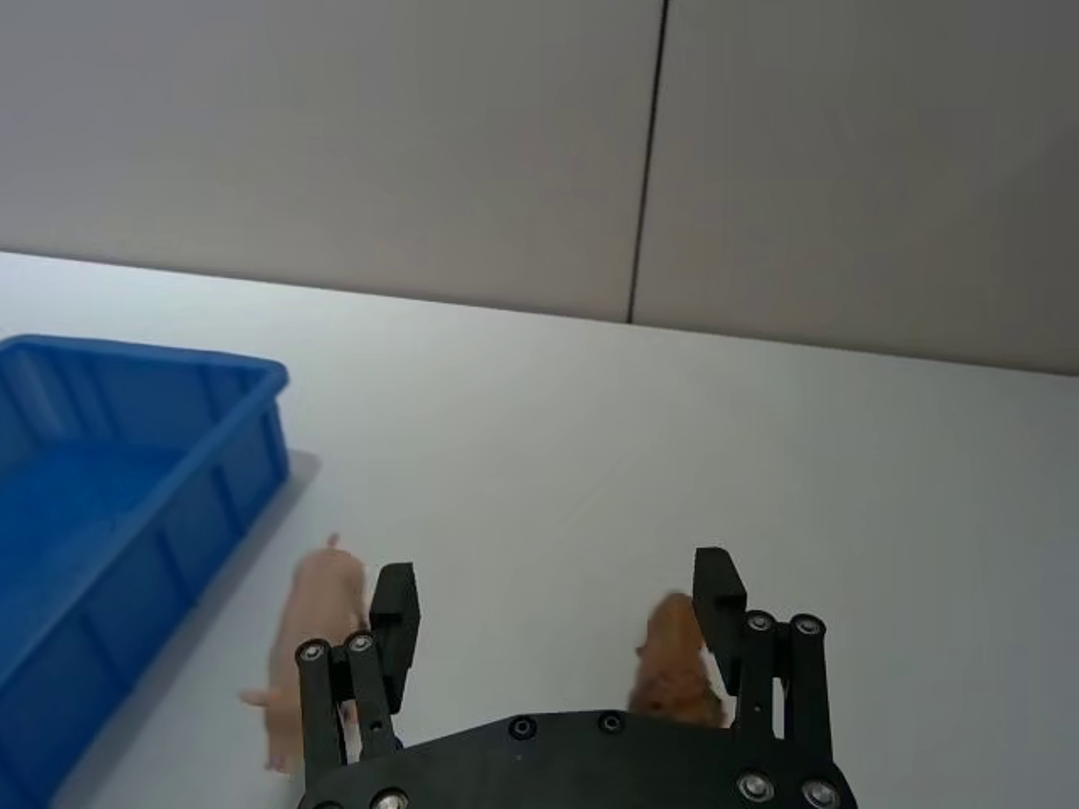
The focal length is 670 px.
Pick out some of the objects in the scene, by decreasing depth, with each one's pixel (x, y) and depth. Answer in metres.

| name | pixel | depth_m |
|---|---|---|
| blue plastic bin | [128, 474] | 0.399 |
| brown toy animal | [326, 599] | 0.271 |
| brown toy animal | [671, 681] | 0.221 |

